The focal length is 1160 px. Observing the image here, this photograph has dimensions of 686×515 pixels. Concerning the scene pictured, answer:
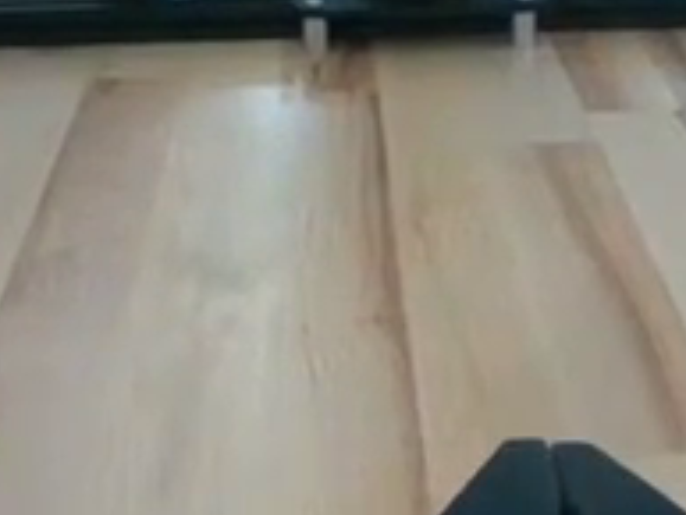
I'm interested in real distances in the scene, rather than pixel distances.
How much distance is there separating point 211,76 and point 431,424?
281mm

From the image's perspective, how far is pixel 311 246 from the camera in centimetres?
43.3

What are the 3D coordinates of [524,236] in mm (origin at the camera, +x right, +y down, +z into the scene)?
(70, -8, 432)

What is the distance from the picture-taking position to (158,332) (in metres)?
0.390

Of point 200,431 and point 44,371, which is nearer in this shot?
point 200,431

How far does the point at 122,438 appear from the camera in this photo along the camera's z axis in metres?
0.344

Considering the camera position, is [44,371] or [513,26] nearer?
[44,371]

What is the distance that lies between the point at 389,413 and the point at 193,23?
1.067 ft

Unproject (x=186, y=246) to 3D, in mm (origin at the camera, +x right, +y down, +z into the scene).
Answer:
(-57, -4, 436)

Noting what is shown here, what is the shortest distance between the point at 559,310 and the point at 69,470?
16.7 centimetres

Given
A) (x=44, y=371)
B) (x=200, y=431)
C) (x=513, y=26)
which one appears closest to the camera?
(x=200, y=431)

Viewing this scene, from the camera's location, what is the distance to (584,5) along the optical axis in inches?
24.00

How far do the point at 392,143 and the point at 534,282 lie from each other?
12.3 centimetres

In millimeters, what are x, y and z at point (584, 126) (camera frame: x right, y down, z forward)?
(110, -59, 512)

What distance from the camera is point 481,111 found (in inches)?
20.85

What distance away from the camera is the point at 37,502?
0.322 m

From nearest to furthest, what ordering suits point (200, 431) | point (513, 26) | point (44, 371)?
point (200, 431) → point (44, 371) → point (513, 26)

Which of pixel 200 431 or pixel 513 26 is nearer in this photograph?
pixel 200 431

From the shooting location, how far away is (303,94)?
21.67 inches

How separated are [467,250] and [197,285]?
9.9cm

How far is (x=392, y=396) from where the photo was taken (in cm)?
35.4

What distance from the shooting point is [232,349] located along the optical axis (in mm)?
378

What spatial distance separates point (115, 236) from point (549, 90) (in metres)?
0.223
